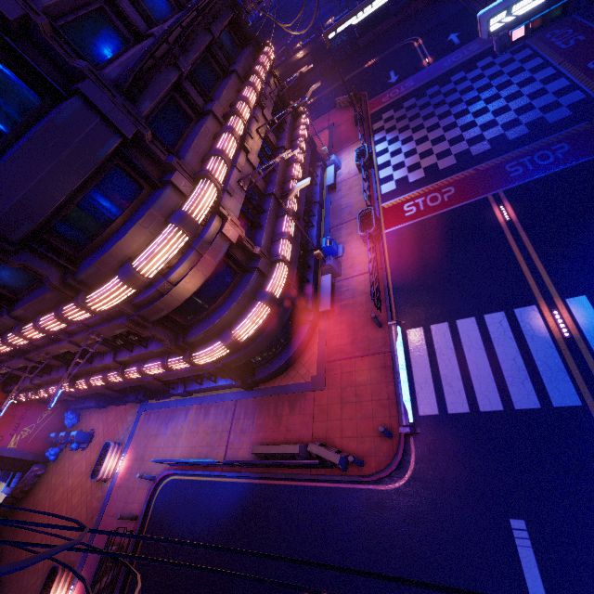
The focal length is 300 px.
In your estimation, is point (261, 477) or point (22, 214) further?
point (261, 477)

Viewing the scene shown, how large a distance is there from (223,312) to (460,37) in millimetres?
32488

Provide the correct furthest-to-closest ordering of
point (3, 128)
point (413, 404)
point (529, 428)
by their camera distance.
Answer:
point (413, 404), point (529, 428), point (3, 128)

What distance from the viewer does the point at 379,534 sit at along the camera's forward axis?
33.2 feet

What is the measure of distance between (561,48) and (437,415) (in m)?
24.1

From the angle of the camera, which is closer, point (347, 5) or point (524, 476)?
point (524, 476)

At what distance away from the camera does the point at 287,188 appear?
17.1 meters

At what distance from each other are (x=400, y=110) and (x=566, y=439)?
2543 centimetres

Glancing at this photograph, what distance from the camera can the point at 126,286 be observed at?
948 cm

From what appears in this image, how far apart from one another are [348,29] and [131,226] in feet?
157

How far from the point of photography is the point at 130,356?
14.8m

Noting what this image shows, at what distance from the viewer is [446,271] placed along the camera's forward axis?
14258mm

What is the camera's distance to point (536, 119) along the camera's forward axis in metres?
16.5

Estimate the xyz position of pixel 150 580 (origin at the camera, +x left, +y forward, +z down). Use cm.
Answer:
(671, 1363, 1302)

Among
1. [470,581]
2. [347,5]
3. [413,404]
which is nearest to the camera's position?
[470,581]

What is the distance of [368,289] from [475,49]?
23.5m

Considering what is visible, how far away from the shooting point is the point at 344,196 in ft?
72.1

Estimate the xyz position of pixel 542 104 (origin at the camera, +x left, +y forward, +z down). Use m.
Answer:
(-13.94, 16.86, -10.93)

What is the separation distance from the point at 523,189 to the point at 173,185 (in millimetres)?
15928

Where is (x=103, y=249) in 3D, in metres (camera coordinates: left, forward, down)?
(6.13, 9.41, -1.52)

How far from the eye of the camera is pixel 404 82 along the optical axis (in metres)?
27.3

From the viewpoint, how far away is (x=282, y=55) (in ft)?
141

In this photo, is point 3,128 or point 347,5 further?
point 347,5
